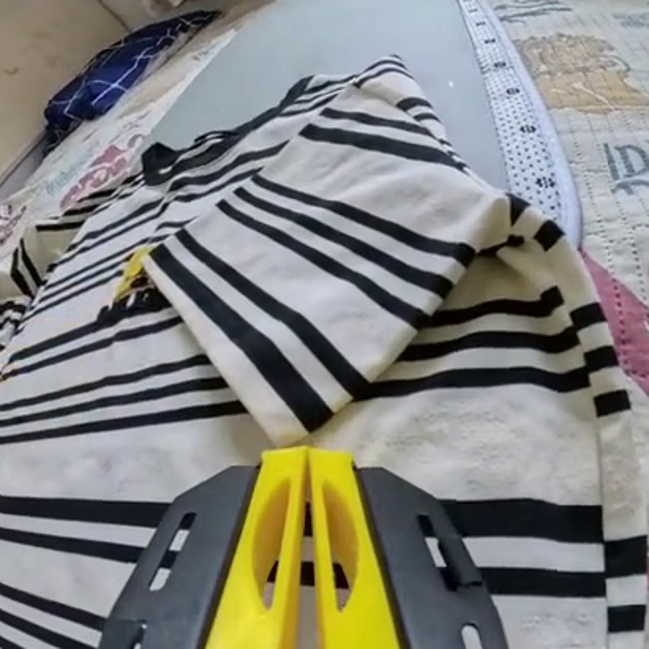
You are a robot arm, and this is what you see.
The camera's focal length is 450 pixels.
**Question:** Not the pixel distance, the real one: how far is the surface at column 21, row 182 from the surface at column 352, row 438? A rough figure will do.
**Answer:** 145 centimetres.

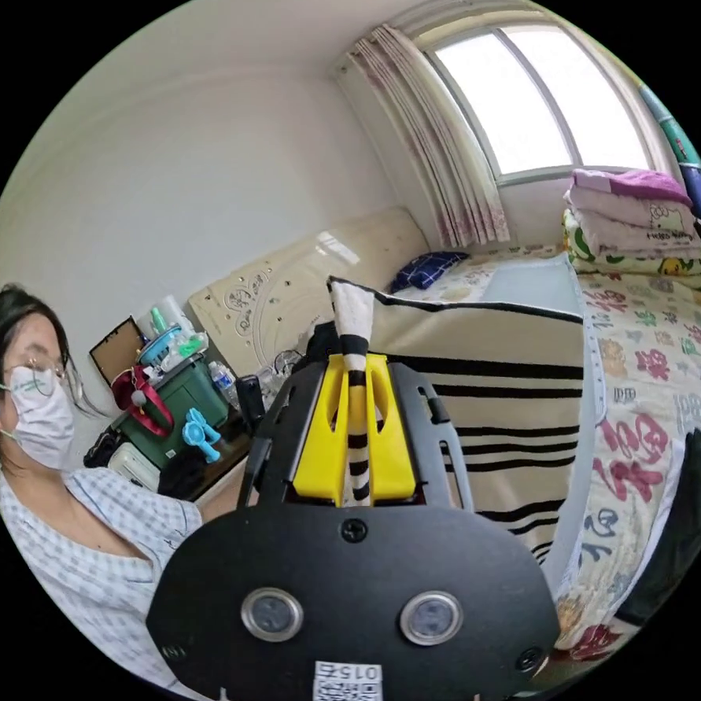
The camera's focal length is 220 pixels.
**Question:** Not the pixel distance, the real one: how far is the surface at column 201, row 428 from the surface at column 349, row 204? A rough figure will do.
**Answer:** 175 centimetres.

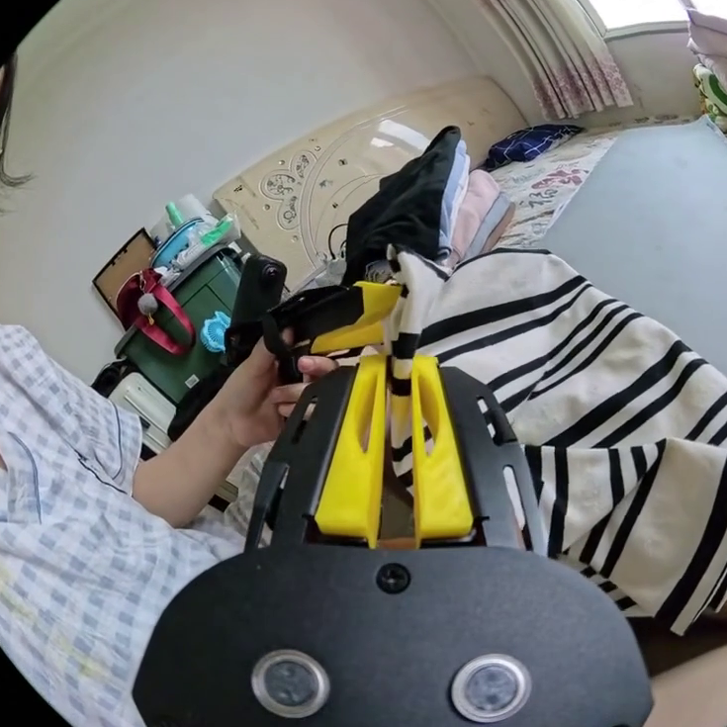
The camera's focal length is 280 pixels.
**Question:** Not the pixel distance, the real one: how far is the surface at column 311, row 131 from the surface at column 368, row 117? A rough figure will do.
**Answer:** 30 centimetres.

